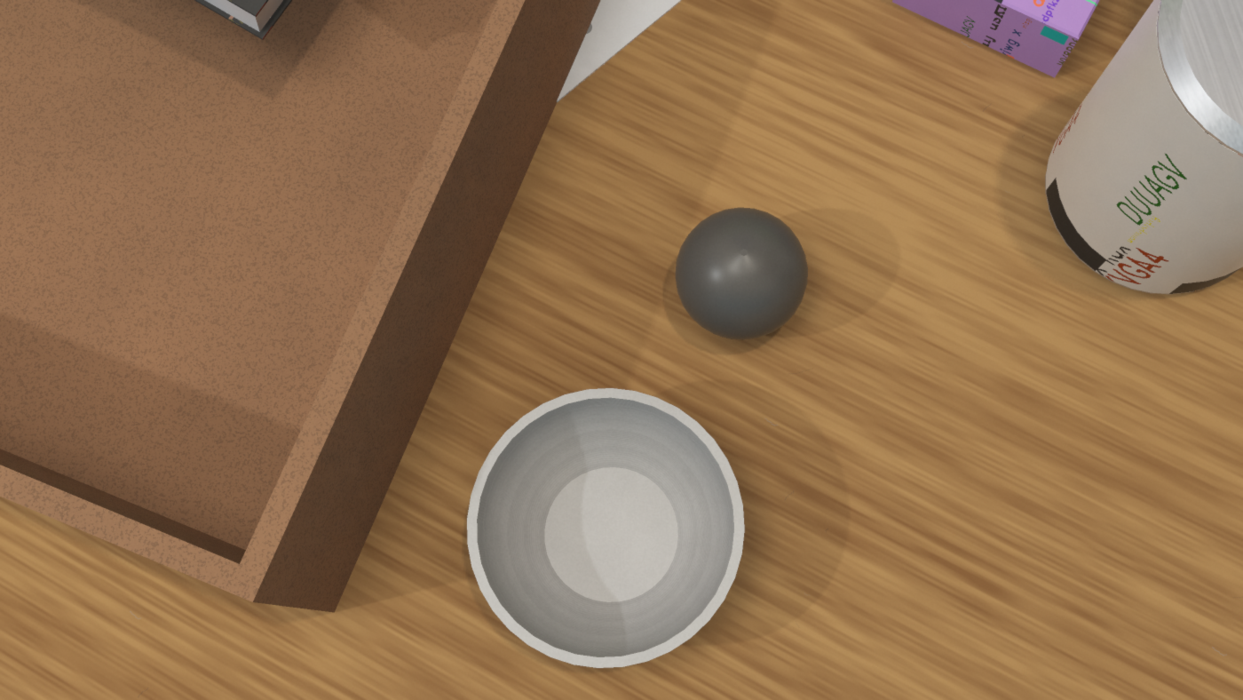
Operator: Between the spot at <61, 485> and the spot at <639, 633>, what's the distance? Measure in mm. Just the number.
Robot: 176
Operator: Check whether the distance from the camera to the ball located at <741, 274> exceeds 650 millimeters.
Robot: No.
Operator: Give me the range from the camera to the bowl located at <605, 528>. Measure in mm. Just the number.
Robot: 387
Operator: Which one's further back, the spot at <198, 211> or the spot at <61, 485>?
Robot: spot at <198, 211>
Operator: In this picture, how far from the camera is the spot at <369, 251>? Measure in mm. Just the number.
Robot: 417
